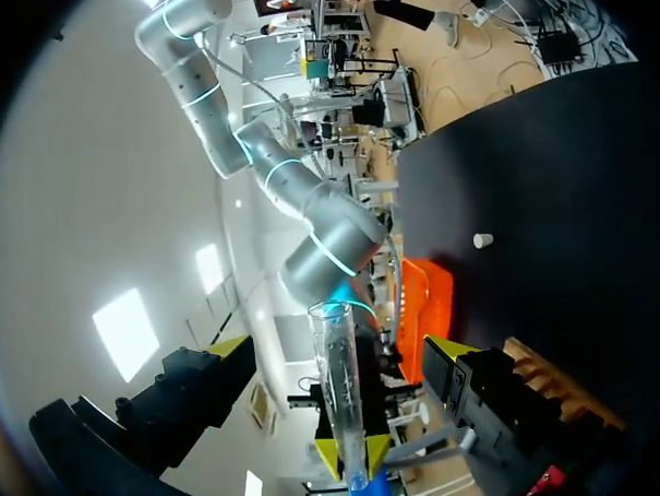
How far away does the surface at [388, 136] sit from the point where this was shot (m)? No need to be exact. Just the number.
2.2
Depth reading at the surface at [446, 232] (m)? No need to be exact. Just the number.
0.4
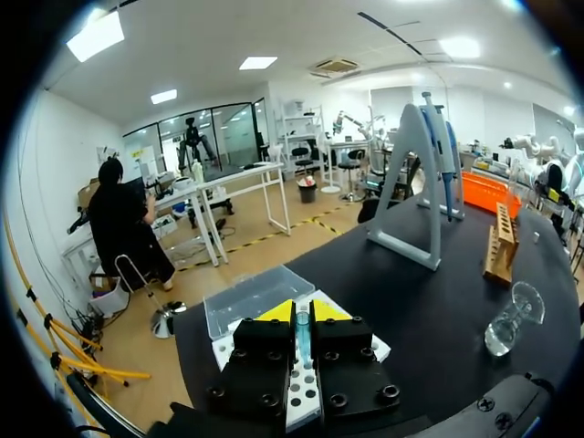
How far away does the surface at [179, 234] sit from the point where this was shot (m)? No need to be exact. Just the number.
2.5
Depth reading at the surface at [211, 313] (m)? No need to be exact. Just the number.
0.2
